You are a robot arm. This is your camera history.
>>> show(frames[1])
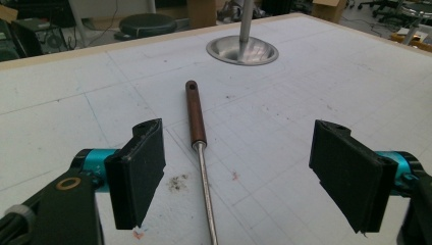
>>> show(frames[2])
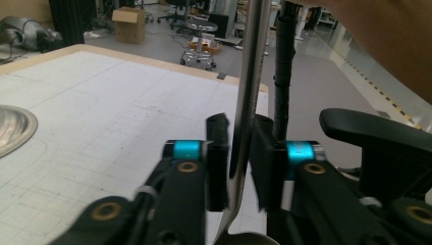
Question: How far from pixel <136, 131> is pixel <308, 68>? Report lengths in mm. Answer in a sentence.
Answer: Between pixel <308, 68> and pixel <136, 131>, the distance is 3078 millimetres.

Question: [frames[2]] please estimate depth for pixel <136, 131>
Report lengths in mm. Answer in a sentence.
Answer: The range from the camera to pixel <136, 131> is 335 millimetres.

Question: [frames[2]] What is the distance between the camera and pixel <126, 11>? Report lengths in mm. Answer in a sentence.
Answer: As far as I can tell, pixel <126, 11> is 2543 millimetres from the camera.

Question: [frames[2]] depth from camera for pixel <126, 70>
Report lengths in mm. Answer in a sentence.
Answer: Pixel <126, 70> has a depth from the camera of 516 millimetres.

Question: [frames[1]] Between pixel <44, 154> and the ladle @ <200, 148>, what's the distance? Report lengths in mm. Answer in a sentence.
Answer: A straight line from pixel <44, 154> to the ladle @ <200, 148> would be 162 millimetres long.

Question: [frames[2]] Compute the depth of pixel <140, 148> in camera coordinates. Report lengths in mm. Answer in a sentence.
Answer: Along the camera's viewing axis, pixel <140, 148> is 305 millimetres out.

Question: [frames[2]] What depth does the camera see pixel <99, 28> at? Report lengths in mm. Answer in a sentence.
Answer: Looking through the camera, pixel <99, 28> is about 3018 millimetres away.

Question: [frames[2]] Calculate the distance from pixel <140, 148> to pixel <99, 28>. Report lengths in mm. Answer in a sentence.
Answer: The segment joining pixel <140, 148> and pixel <99, 28> has a length of 3368 millimetres.

